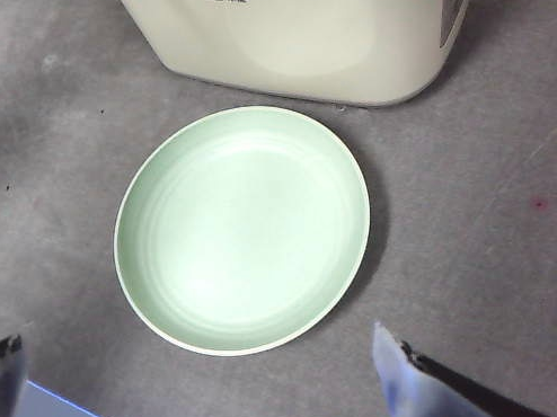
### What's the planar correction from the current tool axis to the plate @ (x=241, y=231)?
Right: 29 millimeters, then down: 58 millimeters.

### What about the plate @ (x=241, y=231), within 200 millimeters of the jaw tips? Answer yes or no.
No.

